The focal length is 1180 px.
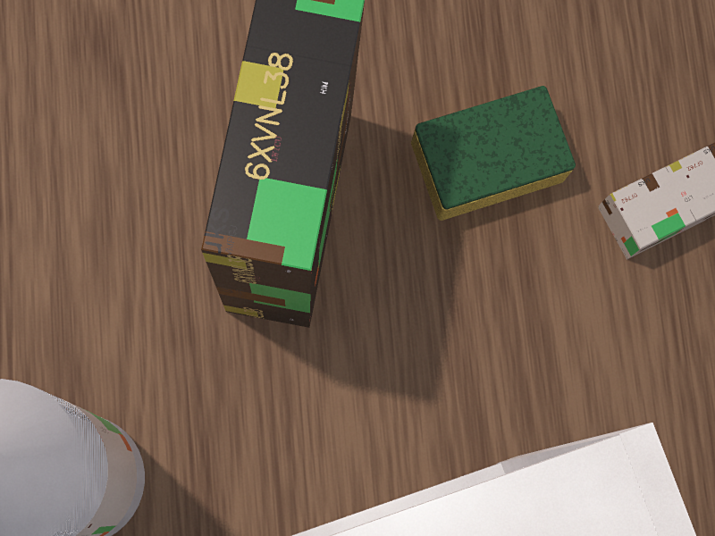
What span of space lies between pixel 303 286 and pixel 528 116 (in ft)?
0.800

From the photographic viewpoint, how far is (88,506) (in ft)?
2.034

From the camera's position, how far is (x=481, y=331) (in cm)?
84.1

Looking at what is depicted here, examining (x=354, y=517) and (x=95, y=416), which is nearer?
(x=95, y=416)

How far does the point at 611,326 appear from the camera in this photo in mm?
846

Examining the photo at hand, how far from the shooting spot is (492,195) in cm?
82.5

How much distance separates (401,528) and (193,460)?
0.349m

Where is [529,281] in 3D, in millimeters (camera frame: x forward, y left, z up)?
(850, -124, -10)

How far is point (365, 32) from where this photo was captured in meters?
0.882

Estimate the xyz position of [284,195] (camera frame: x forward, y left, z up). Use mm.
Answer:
(642, 40, 40)

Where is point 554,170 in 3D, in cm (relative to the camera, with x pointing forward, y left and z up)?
(82.6, -13.8, 6.9)

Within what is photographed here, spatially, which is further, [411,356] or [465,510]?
[411,356]

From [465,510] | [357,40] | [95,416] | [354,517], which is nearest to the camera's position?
[465,510]

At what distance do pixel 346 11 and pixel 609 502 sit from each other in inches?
12.46

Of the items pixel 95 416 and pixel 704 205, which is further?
pixel 704 205

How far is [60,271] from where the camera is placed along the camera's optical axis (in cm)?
83.6

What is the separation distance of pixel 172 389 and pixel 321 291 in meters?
0.125

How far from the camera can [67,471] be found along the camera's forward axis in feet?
1.877

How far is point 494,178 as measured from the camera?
0.823 meters

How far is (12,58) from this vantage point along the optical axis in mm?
866

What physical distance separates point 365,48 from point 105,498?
39.2 cm

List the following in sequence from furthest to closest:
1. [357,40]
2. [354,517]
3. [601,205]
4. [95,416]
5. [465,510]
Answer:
[601,205]
[354,517]
[95,416]
[357,40]
[465,510]
